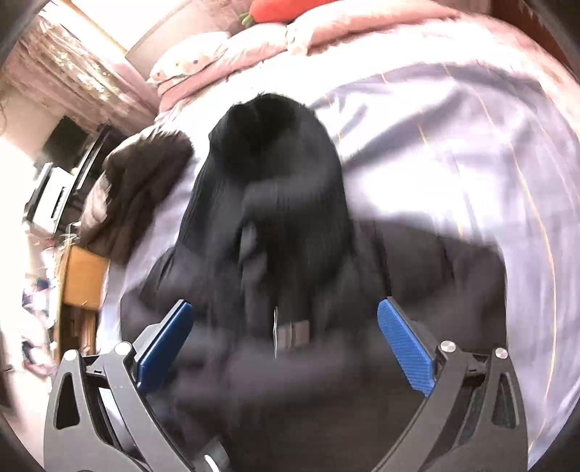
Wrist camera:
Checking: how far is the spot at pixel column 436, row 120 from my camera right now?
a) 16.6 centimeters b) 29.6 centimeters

b

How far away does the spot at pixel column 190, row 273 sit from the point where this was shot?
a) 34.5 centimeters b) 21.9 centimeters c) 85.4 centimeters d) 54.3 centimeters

a

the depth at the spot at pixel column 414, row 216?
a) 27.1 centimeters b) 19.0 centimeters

a

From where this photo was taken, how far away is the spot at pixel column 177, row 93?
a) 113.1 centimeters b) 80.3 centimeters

b

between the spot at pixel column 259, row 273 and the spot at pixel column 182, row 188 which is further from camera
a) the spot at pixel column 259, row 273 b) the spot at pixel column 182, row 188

b

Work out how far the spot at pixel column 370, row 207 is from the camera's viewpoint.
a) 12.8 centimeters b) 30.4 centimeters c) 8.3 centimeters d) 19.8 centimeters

b

